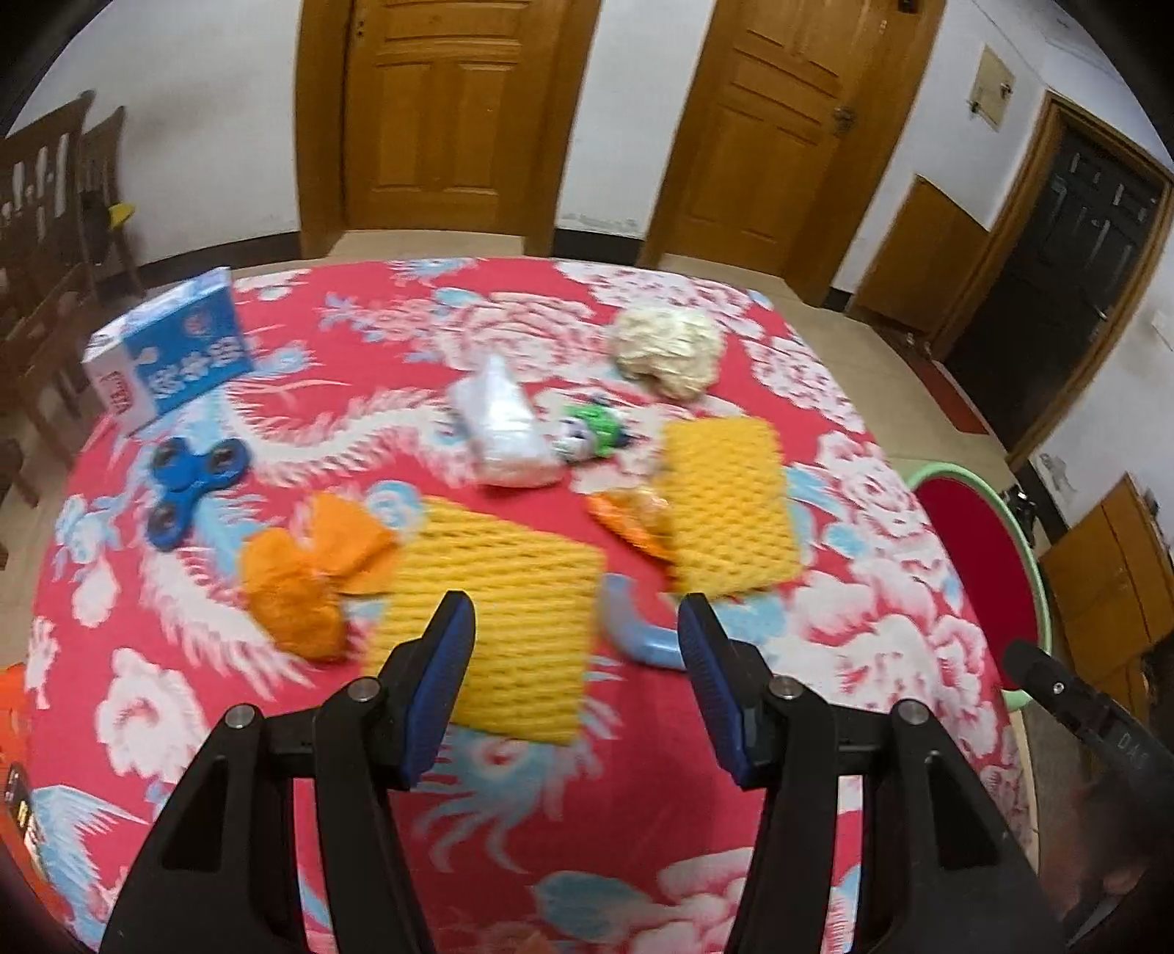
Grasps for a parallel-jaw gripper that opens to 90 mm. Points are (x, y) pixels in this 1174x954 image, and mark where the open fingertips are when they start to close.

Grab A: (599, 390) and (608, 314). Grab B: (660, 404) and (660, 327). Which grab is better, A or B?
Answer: B

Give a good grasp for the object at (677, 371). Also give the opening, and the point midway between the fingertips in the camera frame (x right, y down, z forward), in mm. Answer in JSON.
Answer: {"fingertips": [[598, 345], [723, 377]], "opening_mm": 79, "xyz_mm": [48, -75, 262]}

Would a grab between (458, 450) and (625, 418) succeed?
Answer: Yes

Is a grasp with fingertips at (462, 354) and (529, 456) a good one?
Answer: No

